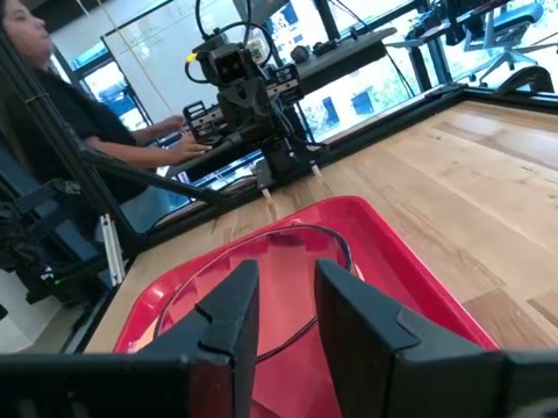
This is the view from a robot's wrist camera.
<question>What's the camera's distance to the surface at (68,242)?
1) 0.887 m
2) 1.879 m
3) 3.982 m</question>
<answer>1</answer>
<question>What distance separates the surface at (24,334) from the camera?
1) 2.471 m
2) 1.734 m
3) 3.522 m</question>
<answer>1</answer>
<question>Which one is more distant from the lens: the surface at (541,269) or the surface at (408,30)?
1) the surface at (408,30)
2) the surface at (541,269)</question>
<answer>1</answer>
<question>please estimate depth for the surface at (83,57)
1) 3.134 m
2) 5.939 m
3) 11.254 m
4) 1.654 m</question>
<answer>1</answer>
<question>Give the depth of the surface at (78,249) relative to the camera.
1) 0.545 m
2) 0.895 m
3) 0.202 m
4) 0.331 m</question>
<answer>2</answer>
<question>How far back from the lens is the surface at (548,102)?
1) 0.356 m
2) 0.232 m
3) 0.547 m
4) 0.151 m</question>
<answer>3</answer>
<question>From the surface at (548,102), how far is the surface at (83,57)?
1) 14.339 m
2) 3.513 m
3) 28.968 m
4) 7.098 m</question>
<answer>2</answer>
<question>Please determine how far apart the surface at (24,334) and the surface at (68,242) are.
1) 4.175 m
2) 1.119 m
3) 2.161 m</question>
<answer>3</answer>
